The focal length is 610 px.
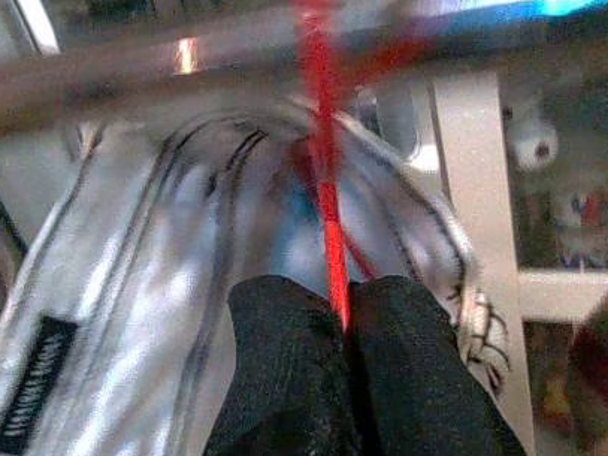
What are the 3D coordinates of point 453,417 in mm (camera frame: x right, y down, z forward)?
(16, 20, 62)

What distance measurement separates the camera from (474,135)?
586mm

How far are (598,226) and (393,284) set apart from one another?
2.154ft

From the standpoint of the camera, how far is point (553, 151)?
0.647 meters

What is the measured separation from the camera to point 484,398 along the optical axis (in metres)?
0.068

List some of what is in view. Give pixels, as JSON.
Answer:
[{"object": "red hanger", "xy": [321, 115]}]

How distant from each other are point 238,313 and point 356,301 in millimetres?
17

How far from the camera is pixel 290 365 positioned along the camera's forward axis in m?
0.069

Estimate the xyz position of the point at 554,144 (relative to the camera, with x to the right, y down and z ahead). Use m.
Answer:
(0.267, -0.089, 0.646)

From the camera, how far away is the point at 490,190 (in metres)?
0.617

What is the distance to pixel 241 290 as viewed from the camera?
0.095 meters

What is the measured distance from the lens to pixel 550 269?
67.6cm

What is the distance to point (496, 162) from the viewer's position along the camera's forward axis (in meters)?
0.610
